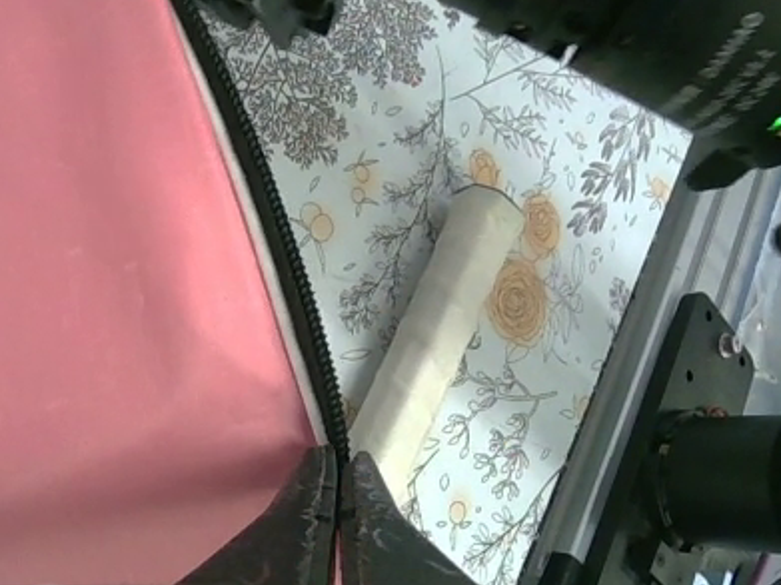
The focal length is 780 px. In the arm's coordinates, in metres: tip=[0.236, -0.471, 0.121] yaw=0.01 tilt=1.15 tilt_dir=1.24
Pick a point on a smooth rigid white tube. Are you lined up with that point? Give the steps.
Smooth rigid white tube: pixel (484, 226)
Going straight down, the gripper lands at: (128, 478)
Error right in the picture ≈ 0.121 m
Error up in the picture ≈ 0.098 m
Picture right, in the arm's axes = (cos(yaw), sin(yaw)) = (cos(0.01), sin(0.01)) = (1.000, 0.010)
Picture up, in the arm's axes = (-sin(yaw), cos(yaw)) = (-0.010, 1.000)
Move = error right * picture right + error up * picture up = 0.121 * (1.000, 0.010) + 0.098 * (-0.010, 1.000) = (0.120, 0.099) m
Target = tip + move = (0.236, -0.471) + (0.120, 0.099) = (0.356, -0.372) m
Length of the move = sqrt(0.120^2 + 0.099^2) = 0.156 m
Lined up (within 0.02 m)? 0.156 >= 0.02, so no
